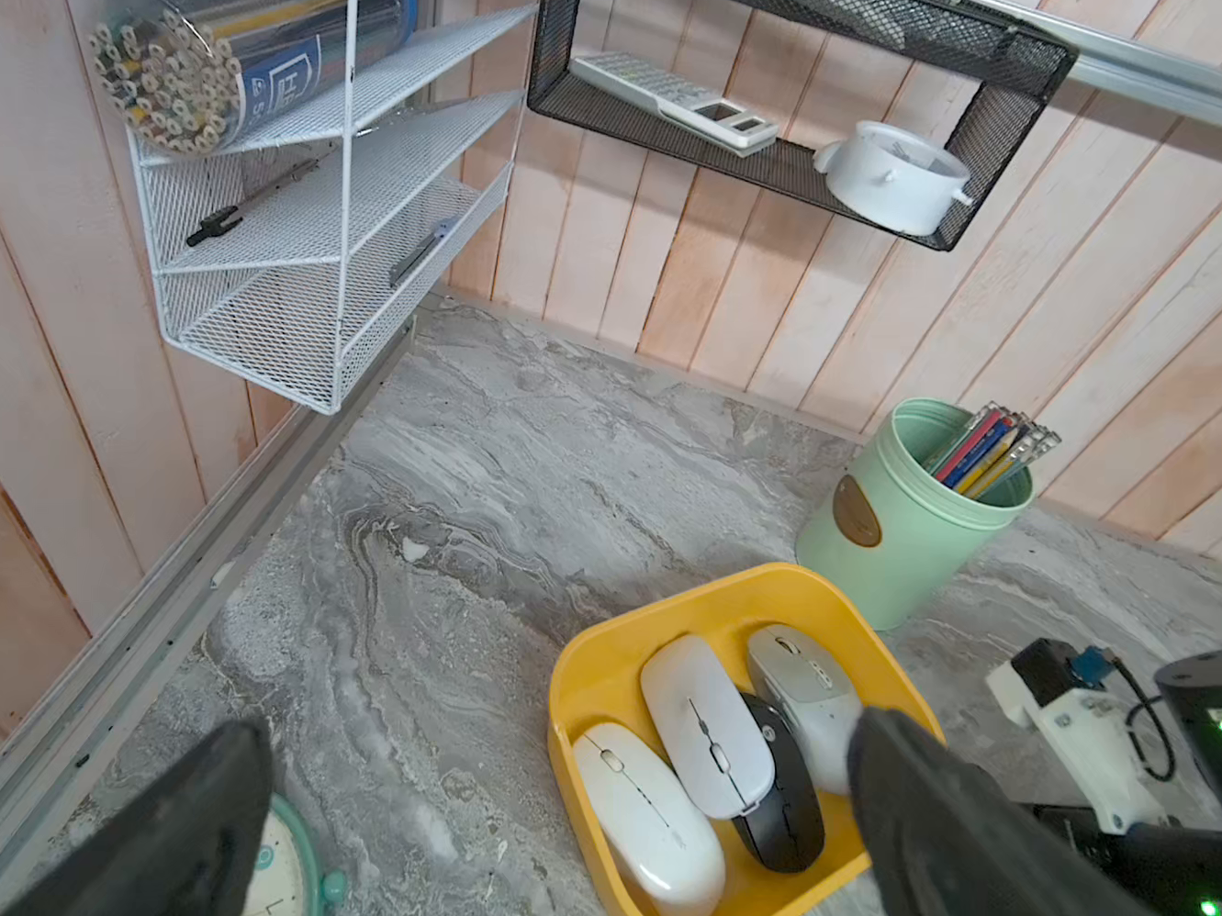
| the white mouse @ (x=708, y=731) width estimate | 2.2 in |
